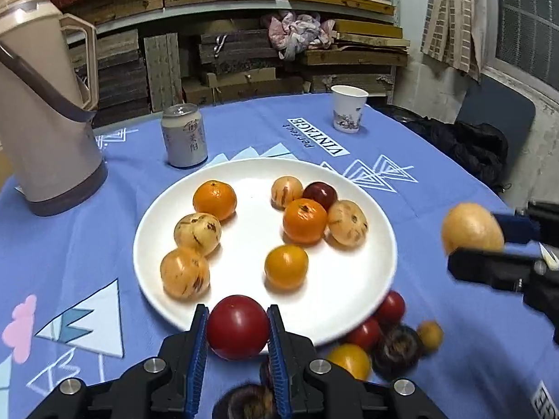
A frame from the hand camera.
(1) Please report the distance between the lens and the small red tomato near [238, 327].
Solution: 10.4 cm
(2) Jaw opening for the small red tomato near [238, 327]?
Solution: 2.4 cm
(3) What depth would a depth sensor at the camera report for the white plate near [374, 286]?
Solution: 22.2 cm
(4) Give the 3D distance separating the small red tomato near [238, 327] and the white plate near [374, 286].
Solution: 16.8 cm
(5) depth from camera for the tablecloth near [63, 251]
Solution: 31.4 cm
